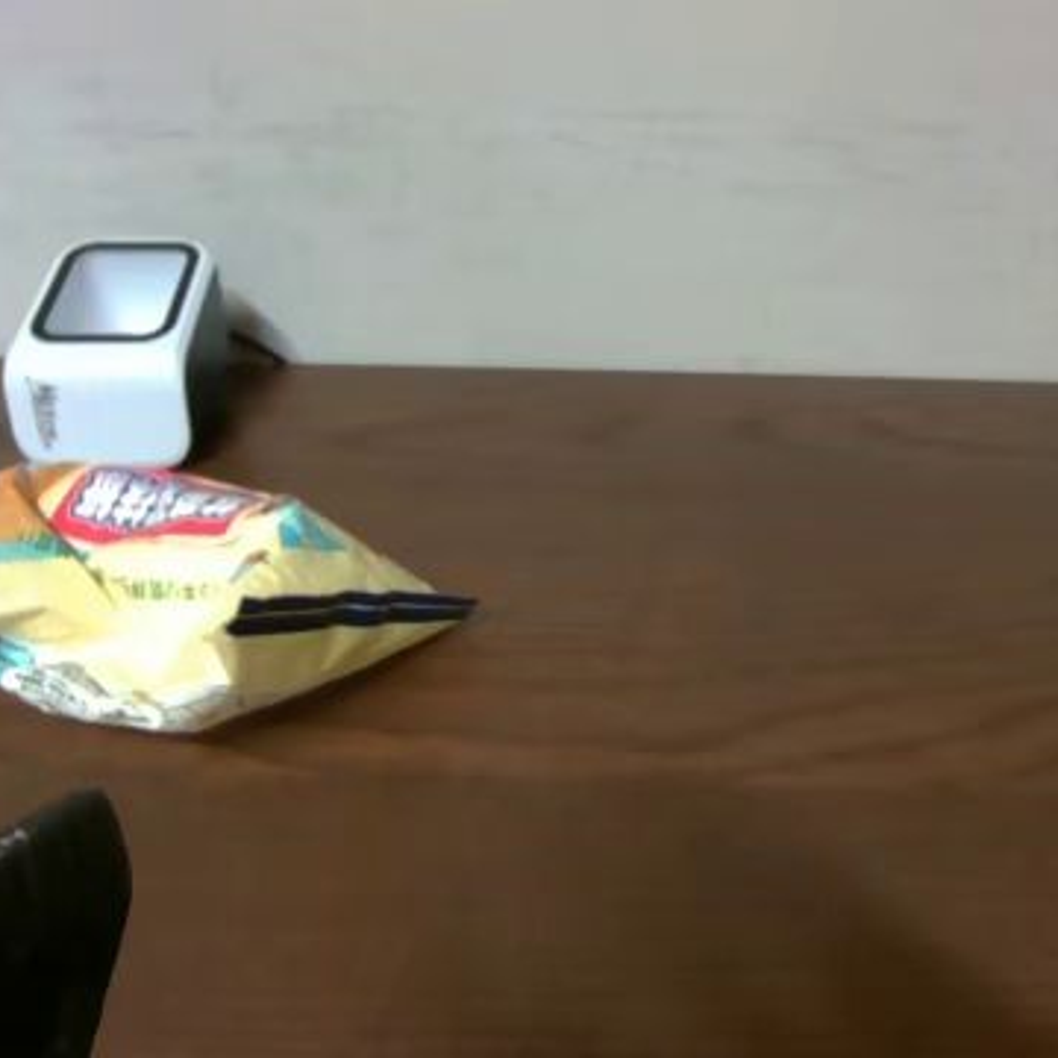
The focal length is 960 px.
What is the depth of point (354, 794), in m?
0.314
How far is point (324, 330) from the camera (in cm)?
60.4
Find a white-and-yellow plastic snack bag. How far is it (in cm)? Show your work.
Pixel: (154, 598)
Opposite edges: (113, 721), (149, 471)
Apparent size = √((149 − 113)² + (721 − 471)²) = 253 px
Actual size ≈ 9.4 cm
Distance = focal length × actual size / apparent size = 960 × 9.4 / 253 = 35.7 cm
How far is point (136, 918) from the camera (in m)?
0.273
